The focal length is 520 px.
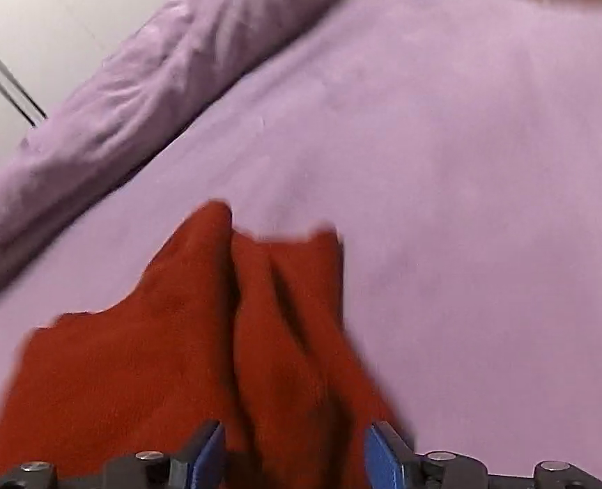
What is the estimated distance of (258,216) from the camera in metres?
0.375

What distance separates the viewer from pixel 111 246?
0.553m

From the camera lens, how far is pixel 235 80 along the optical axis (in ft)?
2.517

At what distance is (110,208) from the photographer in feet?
2.246

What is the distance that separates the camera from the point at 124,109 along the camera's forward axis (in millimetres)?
753

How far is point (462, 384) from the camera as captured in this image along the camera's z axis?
17.6cm

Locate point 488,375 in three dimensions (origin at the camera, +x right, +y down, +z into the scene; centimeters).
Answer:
(6.7, 4.5, 17.2)

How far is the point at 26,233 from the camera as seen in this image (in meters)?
0.786

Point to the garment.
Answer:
[182,367]

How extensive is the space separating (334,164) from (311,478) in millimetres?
254

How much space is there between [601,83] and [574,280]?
0.148 m

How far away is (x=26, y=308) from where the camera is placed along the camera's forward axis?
2.023 ft

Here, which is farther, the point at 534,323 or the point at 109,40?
the point at 109,40

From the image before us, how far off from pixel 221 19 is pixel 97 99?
0.774ft

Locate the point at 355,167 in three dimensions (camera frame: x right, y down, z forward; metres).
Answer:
(0.036, -0.051, 0.340)

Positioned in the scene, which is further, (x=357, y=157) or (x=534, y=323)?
(x=357, y=157)

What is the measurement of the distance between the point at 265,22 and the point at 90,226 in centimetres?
39.1

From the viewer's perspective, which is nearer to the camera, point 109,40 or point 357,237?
point 357,237
